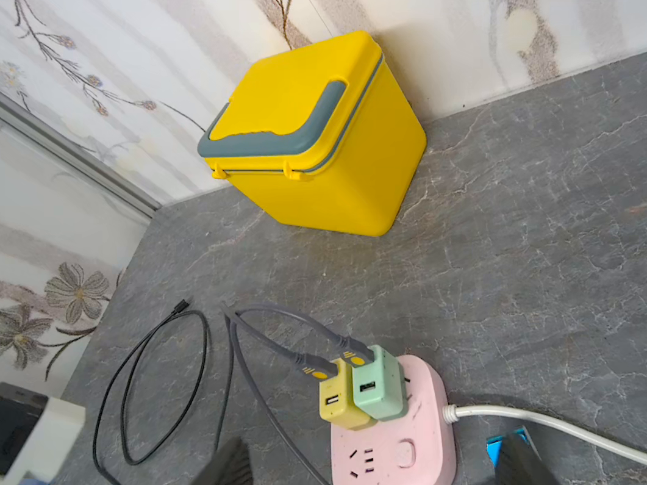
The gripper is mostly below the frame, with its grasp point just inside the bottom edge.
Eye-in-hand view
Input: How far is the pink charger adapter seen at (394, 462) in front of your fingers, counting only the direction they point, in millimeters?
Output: 138
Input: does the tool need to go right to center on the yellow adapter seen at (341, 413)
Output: no
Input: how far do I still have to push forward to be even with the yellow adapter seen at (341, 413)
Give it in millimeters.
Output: 151
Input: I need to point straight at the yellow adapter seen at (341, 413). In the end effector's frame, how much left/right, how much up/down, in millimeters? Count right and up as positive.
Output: -18, -159
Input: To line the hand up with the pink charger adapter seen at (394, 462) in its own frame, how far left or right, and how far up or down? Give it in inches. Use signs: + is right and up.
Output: 0.8, -7.5
